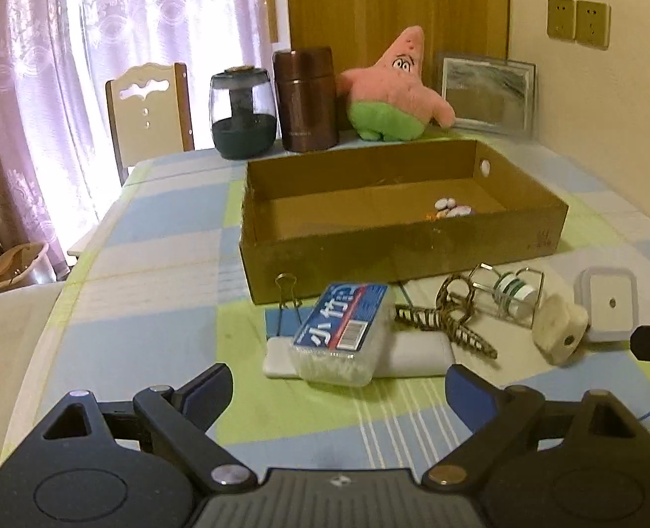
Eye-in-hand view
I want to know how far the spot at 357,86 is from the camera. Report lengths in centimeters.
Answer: 65.1 cm
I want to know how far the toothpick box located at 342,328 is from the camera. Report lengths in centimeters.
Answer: 25.1 cm
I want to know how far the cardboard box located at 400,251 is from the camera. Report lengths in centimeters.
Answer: 33.0 cm
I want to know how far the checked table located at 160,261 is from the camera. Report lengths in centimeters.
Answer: 40.8 cm
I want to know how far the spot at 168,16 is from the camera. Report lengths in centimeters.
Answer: 117.4 cm
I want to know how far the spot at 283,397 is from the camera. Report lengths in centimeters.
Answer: 25.8 cm
